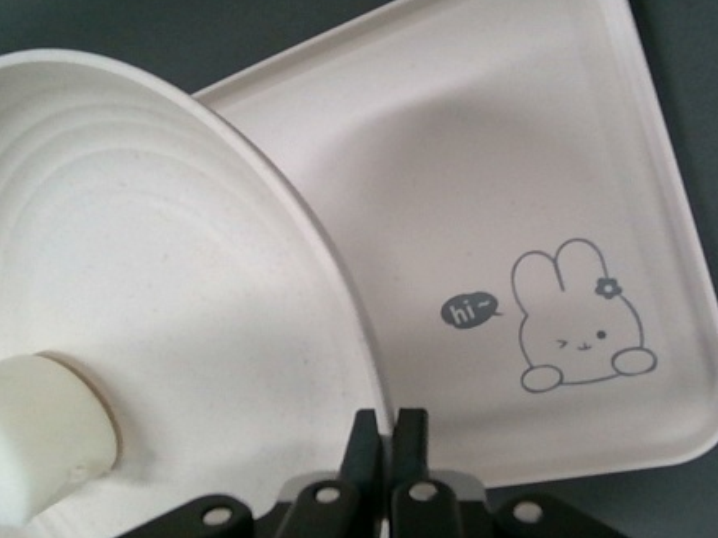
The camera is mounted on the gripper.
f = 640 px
1. Which one is closer up, point 440,146 or point 190,383?
point 190,383
